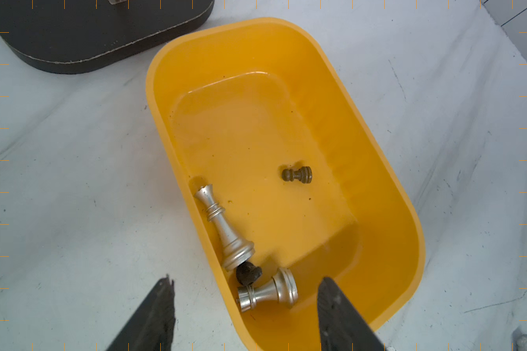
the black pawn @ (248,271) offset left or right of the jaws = 9 mm to the right
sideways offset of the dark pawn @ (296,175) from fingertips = 57 mm to the right
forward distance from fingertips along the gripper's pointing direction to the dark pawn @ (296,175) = 151 mm
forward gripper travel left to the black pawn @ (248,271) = 80 mm
